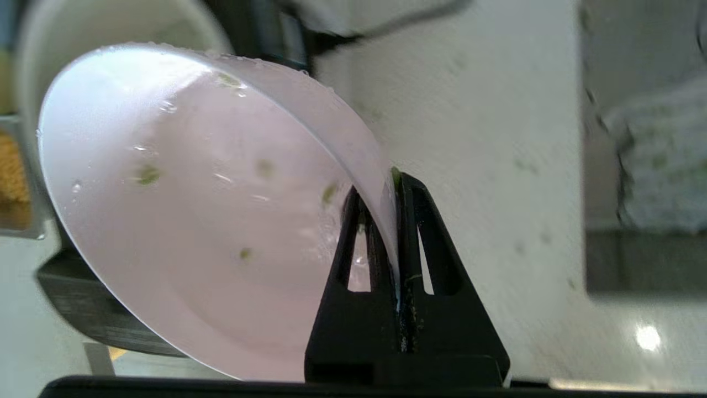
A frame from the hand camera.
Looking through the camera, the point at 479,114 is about 37.8 cm away.
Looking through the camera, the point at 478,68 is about 36.8 cm away.
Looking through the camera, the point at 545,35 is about 34.4 cm away.
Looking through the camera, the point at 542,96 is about 35.6 cm away.
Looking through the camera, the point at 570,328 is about 39.0 cm away.
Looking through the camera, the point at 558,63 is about 34.6 cm away.
